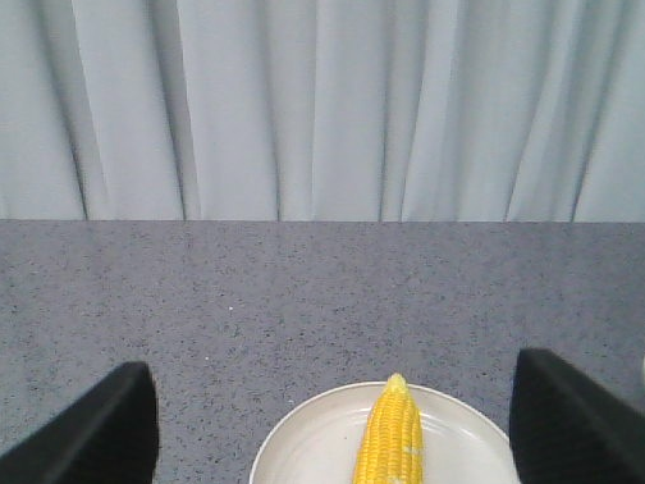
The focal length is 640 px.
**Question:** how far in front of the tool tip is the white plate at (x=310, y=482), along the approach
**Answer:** 26.1 centimeters

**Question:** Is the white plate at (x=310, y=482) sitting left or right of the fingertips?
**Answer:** left

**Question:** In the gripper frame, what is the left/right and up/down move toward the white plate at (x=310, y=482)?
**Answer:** left 1.1 centimeters, then down 25.8 centimeters

